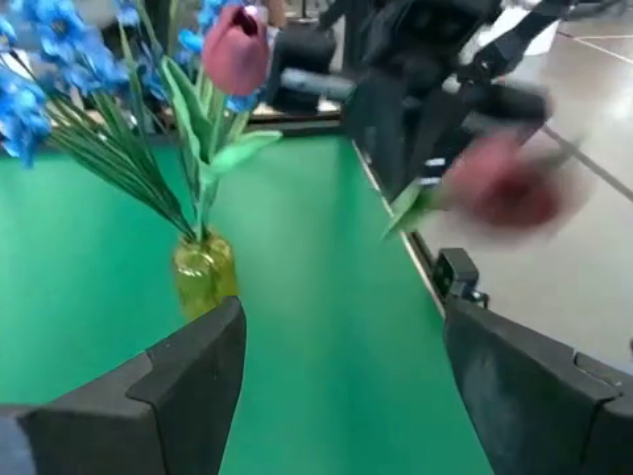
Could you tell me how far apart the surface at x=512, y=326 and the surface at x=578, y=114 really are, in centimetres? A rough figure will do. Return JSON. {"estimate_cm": 392}
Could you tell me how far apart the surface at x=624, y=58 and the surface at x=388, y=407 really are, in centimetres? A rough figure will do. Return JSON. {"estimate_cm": 551}
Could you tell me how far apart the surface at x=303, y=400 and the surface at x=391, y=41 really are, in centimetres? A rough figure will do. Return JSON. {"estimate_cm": 29}
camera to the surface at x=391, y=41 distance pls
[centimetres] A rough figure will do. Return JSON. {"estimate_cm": 28}
